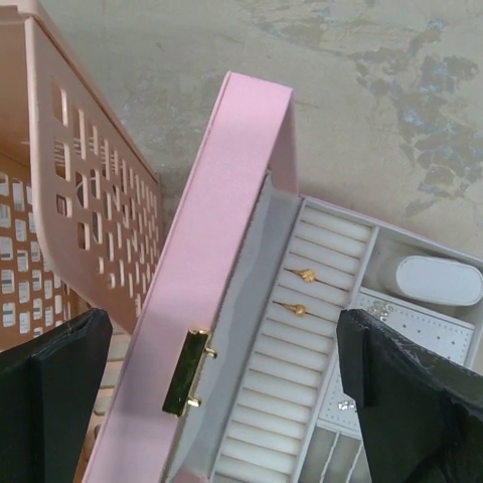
Of the two objects the gold latch and the tiny stud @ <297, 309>, which is at the greater distance from the gripper's fingertips?
Options: the tiny stud | the gold latch
the tiny stud
From the camera's viewpoint, does the pink jewelry box @ <231, 412> sit closer or farther than the gold latch?
Options: closer | farther
farther
To reach the tiny stud, which vertical direction in the picture must the pink jewelry box @ <231, 412> travel?
Options: up | down
up
